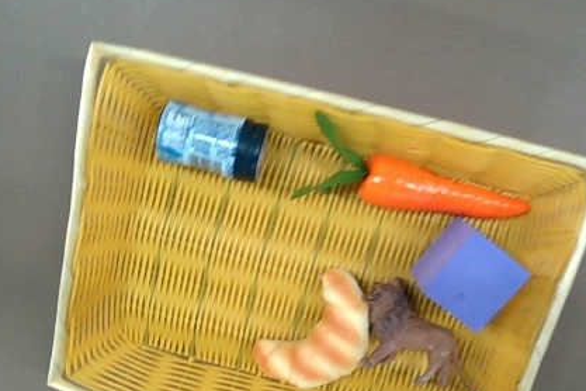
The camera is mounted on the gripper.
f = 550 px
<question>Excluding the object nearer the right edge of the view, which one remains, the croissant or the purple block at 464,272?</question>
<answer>the croissant</answer>
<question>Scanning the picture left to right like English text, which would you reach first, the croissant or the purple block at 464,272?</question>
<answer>the croissant</answer>
